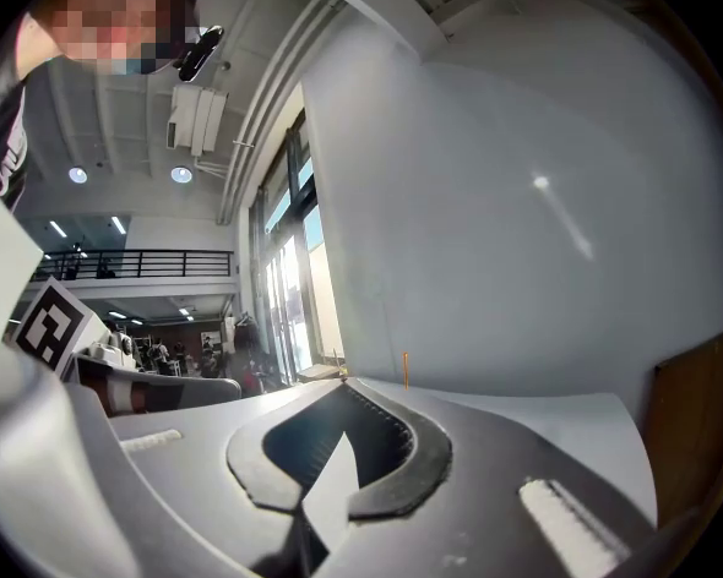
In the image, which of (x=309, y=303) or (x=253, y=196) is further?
(x=253, y=196)

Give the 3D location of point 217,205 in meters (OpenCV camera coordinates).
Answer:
(-4.205, -2.498, 4.315)

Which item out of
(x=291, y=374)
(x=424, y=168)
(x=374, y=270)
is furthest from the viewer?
(x=291, y=374)

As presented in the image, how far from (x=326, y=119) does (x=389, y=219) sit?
1.312m

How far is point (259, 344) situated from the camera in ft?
9.793

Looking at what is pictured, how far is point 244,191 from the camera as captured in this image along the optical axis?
356.5cm

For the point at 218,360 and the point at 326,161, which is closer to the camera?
the point at 326,161

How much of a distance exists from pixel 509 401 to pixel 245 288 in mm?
4461

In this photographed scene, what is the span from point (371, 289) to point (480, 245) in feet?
1.890

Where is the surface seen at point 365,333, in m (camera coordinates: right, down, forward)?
(0.026, 0.258, 1.054)

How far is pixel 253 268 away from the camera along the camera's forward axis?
149.90 inches

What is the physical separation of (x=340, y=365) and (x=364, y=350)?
69.7 cm

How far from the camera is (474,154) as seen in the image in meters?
0.593

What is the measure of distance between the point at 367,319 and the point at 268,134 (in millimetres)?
3668

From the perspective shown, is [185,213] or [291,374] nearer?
[291,374]

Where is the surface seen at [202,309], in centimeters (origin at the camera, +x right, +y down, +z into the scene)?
(-528.8, 67.8, 499.1)

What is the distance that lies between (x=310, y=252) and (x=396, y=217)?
144.9 centimetres

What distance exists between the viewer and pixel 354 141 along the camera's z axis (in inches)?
41.97

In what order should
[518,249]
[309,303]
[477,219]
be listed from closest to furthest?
[518,249] < [477,219] < [309,303]

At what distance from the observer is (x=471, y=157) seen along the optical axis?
606 millimetres

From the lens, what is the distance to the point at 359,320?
108.7 cm

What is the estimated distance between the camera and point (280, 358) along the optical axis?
2.758 m

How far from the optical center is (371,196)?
39.10 inches
